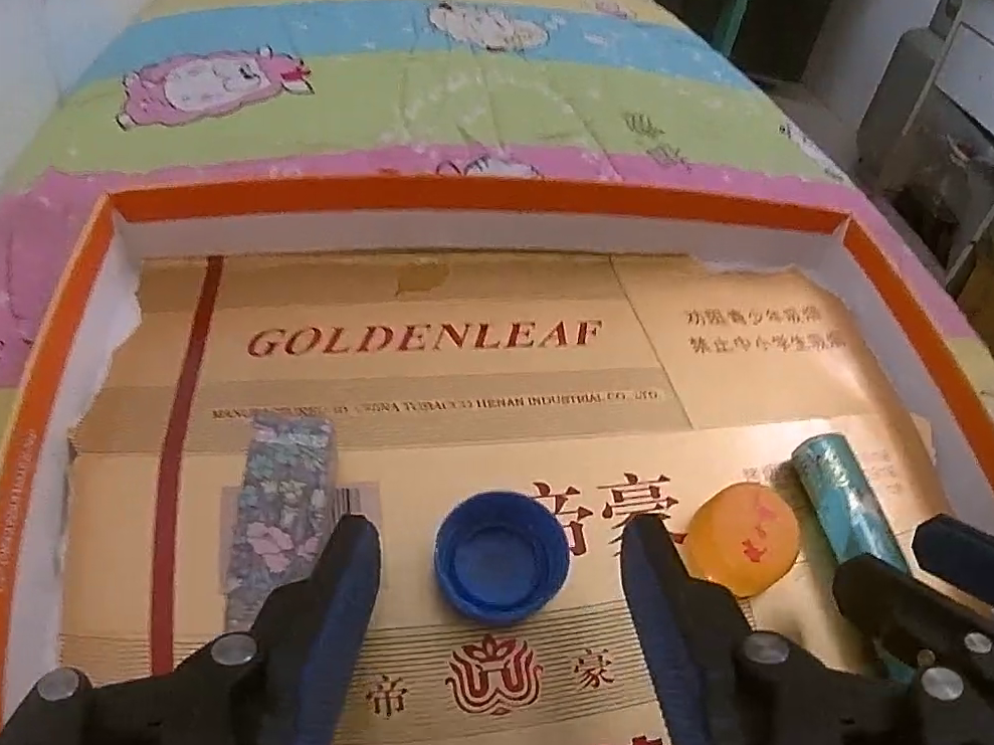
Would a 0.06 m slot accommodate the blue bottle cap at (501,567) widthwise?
Yes

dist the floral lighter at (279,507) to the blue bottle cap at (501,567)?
0.052 m

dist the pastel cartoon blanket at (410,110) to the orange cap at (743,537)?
0.257 m

